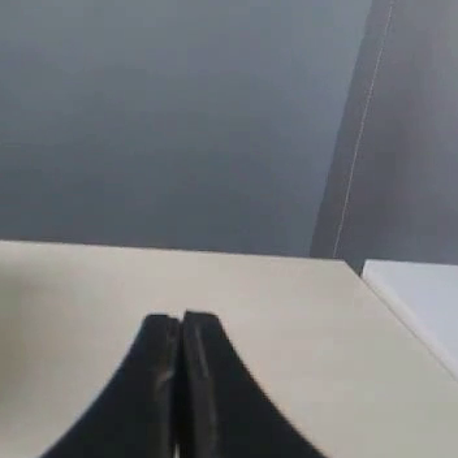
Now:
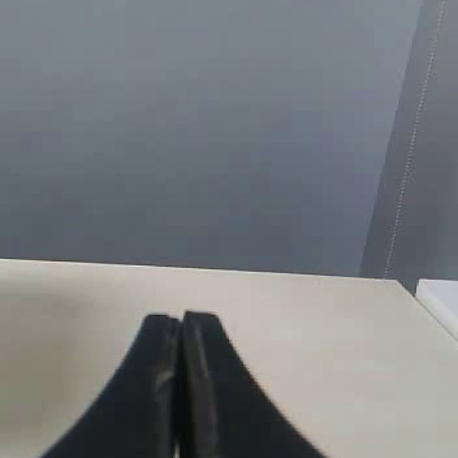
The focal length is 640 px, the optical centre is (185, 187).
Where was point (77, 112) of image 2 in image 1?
[28, 86]
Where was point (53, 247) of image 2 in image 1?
[3, 225]
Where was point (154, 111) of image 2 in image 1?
[108, 87]
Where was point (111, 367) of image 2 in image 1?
[62, 348]
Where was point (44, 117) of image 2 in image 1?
out of view
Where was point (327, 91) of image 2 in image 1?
[282, 71]
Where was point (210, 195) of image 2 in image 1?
[164, 174]
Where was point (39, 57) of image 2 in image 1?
out of view
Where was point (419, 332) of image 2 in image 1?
[367, 310]
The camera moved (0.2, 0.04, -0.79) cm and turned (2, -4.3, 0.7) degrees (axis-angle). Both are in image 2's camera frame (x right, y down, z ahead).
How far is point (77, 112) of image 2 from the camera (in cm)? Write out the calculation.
Match in image 1: (28, 86)
Lens distortion: small
Without the rotation = (28, 86) rotated by (-2, 4.3, -0.7) degrees = (78, 112)
Shift in x = 78 − 77 = 1 px, too small to triangulate
Estimated depth ≈ 85.5 cm
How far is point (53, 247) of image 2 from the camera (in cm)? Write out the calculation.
Match in image 1: (3, 225)
Lens distortion: small
Without the rotation = (3, 225) rotated by (-2, 4.3, -0.7) degrees = (54, 248)
Shift in x = 54 − 53 = 1 px, too small to triangulate
Estimated depth ≈ 91.6 cm
